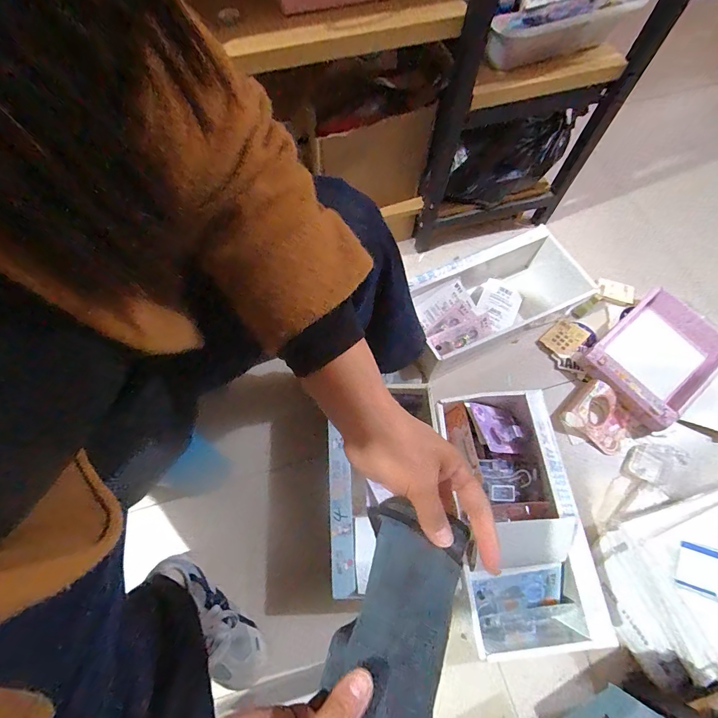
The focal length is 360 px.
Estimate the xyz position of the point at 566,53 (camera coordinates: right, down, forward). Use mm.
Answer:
(341, -500, 613)

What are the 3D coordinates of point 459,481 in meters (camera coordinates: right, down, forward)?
(0.077, 0.094, 0.278)

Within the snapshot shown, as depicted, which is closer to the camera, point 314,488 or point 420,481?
point 420,481

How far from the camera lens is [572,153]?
83.5cm

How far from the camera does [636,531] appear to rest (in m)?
0.563

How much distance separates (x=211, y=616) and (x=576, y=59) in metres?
1.089

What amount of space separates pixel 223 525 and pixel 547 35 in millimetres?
982

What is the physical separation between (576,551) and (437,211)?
705 mm

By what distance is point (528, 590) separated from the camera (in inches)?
22.07

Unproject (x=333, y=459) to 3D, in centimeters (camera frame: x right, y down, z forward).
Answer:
(-4.4, 17.1, 60.9)

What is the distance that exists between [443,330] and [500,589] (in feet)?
1.528

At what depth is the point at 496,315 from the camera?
31.80 inches

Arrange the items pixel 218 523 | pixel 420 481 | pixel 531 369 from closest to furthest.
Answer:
pixel 420 481, pixel 218 523, pixel 531 369

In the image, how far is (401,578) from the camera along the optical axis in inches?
10.47

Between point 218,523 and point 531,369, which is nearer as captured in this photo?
point 218,523

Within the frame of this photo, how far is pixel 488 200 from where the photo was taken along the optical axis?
2.725ft

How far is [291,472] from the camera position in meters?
0.724

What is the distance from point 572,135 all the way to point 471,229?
27.1 centimetres

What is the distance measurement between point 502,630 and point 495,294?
0.635m

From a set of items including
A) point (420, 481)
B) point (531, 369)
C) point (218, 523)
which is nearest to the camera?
point (420, 481)

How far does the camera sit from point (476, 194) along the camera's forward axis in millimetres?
822

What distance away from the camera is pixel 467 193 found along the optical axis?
0.822 meters

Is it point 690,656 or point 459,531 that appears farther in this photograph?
point 690,656
